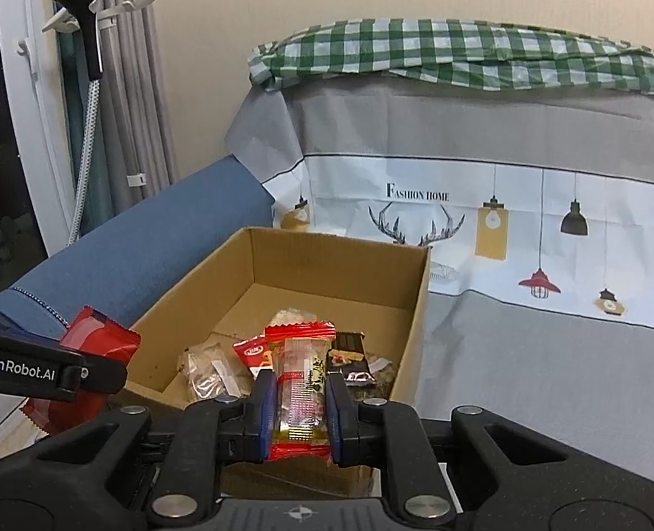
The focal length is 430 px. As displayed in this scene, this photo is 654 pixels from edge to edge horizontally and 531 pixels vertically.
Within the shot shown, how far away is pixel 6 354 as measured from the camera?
116 mm

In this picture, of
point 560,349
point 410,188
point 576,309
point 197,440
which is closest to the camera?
point 197,440

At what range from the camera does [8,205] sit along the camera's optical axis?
1.092 m

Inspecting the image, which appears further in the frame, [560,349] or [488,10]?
[488,10]

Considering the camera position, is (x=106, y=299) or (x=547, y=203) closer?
(x=106, y=299)

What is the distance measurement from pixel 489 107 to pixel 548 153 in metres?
0.142

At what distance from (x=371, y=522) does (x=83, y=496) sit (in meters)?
0.044

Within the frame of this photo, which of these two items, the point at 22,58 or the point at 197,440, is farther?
the point at 22,58

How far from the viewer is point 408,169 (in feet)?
2.690

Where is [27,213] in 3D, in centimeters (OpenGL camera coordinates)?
(-90.8, 16.7, -107.4)

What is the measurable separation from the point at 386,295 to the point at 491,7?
679 mm

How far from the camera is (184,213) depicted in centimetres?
63.6

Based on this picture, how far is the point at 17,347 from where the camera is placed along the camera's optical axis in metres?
0.119

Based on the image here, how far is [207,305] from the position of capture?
1.833 feet

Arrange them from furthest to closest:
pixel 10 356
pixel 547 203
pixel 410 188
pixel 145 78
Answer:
pixel 145 78 → pixel 410 188 → pixel 547 203 → pixel 10 356

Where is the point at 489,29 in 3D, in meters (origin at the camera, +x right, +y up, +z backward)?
(0.330, 0.474, -0.724)

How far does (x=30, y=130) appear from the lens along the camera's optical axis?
96.3 centimetres

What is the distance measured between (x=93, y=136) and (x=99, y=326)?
0.787 meters

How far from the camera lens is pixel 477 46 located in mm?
715

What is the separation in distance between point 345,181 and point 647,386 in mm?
657

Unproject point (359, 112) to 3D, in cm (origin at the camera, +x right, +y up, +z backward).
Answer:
(6.6, 30.5, -81.7)

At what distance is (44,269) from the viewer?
459 millimetres

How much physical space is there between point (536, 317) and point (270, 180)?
1.739ft
